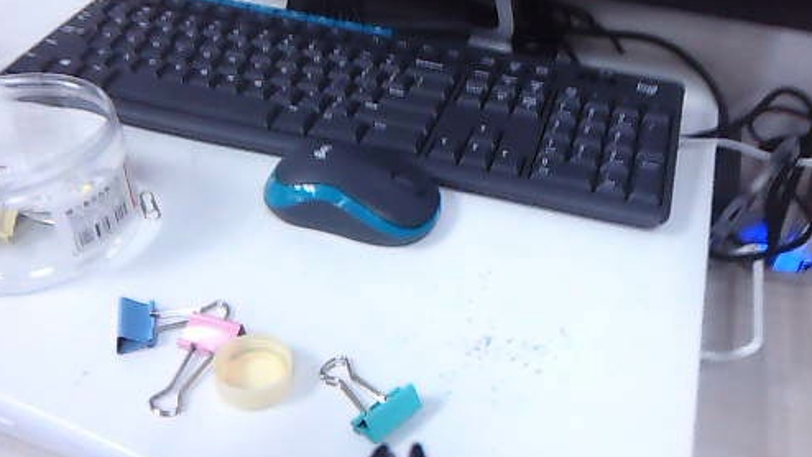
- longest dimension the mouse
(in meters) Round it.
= 0.09
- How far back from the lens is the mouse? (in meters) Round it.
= 0.39
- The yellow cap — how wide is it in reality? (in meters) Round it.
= 0.03
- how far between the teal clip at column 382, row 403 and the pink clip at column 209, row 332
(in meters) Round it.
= 0.09
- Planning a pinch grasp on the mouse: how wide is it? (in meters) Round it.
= 0.05
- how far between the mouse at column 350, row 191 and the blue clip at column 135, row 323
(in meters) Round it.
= 0.12
